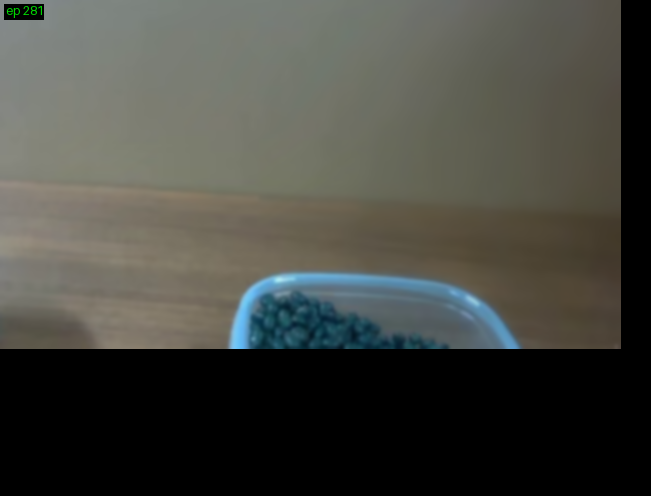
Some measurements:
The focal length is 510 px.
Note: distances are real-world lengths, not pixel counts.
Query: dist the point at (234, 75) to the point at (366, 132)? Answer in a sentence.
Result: The point at (366, 132) lies at a distance from the point at (234, 75) of about 0.169 m.
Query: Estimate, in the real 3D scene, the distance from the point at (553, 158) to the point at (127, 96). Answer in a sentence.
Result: The straight-line distance between the point at (553, 158) and the point at (127, 96) is 0.515 m.
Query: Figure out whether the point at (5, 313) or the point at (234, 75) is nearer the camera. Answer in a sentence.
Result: Looking at the point at (234, 75) and the point at (5, 313), the camera sits closer to the point at (5, 313).
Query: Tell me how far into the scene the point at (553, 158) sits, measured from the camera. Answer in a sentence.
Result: The z-distance from the camera to the point at (553, 158) is 0.652 m.
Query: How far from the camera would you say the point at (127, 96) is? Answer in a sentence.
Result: The camera sees the point at (127, 96) at a depth of 0.583 m.
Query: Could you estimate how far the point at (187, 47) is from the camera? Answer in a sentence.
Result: The depth of the point at (187, 47) is 0.569 m.
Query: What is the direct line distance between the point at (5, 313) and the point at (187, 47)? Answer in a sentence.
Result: The distance separating the point at (5, 313) and the point at (187, 47) is roughly 0.336 m.
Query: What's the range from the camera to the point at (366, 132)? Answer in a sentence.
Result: Looking through the camera, the point at (366, 132) is about 0.622 m away.
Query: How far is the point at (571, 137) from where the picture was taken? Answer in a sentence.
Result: Measured from the camera, the point at (571, 137) is 0.643 m away.
